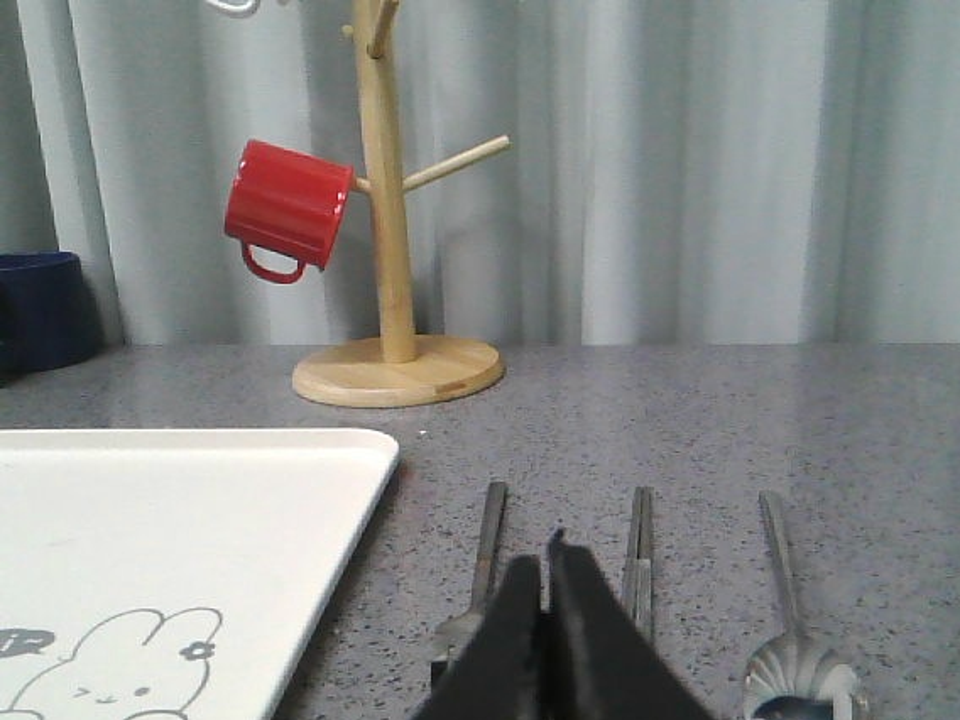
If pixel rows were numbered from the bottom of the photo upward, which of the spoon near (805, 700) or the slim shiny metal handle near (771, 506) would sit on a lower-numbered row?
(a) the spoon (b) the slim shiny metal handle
(a) the spoon

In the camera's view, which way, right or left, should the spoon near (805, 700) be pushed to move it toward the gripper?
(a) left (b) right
(a) left

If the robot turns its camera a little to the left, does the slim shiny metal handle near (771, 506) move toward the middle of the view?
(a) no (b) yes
(a) no

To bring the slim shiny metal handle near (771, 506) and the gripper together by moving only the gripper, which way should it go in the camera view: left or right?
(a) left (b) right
(b) right

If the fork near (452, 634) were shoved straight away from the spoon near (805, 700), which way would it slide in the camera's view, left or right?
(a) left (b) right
(a) left

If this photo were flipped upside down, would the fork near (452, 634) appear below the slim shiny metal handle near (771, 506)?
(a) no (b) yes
(a) no

